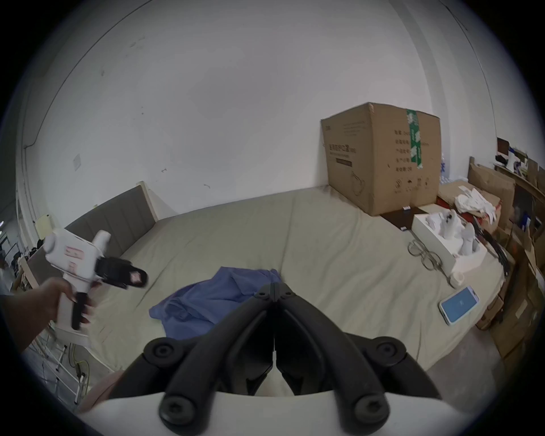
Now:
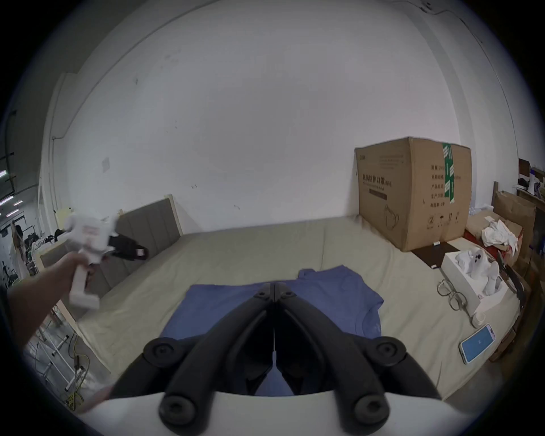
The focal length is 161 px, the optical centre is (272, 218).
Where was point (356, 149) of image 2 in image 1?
[322, 120]
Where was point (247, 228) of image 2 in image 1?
[218, 206]
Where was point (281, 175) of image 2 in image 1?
[248, 151]
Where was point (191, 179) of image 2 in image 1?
[160, 164]
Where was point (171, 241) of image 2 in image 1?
[147, 228]
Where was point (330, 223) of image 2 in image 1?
[299, 194]
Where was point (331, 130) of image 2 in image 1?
[296, 104]
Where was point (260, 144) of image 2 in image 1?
[225, 122]
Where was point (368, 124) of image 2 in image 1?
[334, 97]
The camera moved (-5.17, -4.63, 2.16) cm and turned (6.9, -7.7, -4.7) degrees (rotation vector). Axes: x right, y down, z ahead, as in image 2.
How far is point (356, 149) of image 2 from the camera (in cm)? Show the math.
Same point in image 1: (322, 120)
Lens distortion: too large to triangulate
Depth by eye ≈ 98.1 cm
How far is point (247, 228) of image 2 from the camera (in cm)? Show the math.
Same point in image 1: (218, 206)
Lens distortion: small
Without the rotation = (218, 206) rotated by (-6.9, 7.7, 4.7) degrees = (242, 222)
Parallax in y = 222 − 228 = -6 px, too small to triangulate
Depth by eye ≈ 119.9 cm
